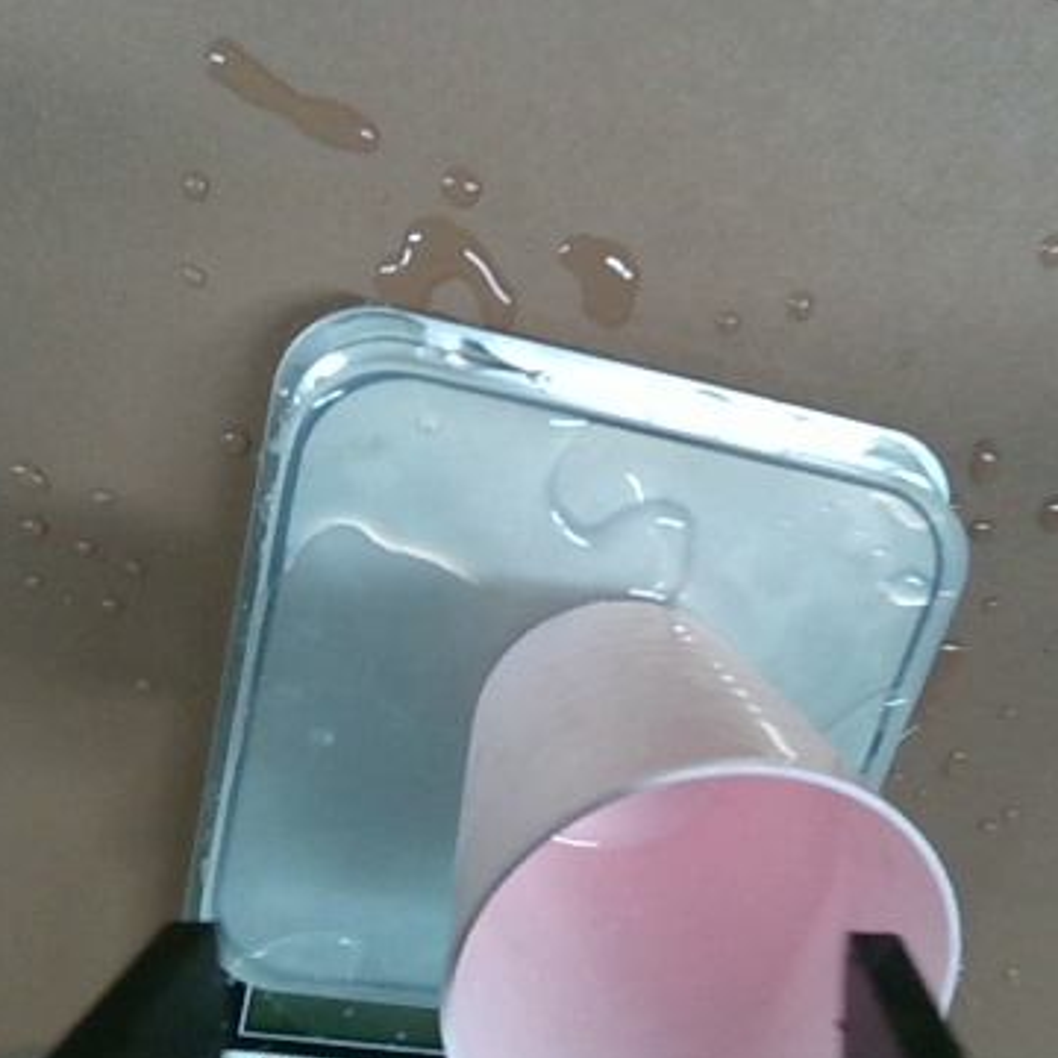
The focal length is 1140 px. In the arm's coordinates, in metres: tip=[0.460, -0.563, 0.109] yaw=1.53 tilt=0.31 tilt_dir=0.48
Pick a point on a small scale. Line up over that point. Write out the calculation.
Small scale: pixel (389, 706)
Where the gripper would land: (483, 665)
Gap right in the image ≈ -0.021 m
Gap up in the image ≈ 0.010 m (measured parallel to the ground, though from here the point appears below the landing spot)
Image right, in the arm's axes = (cos(yaw), sin(yaw)) = (cos(1.53), sin(1.53)) = (0.041, 0.999)
Image up, in the arm's axes = (-sin(yaw), cos(yaw)) = (-0.999, 0.041)
Move = gap right × image right + gap up × image up = -0.021 × (0.041, 0.999) + 0.010 × (-0.999, 0.041) = (-0.011, -0.021) m
Goal = tip + move = (0.460, -0.563) + (-0.011, -0.021) = (0.449, -0.584) m
Length of the move = √((-0.011)² + (-0.021)²) = 0.024 m
Lined up before moving (within 0.02 m)? 0.024 ≥ 0.02, so no
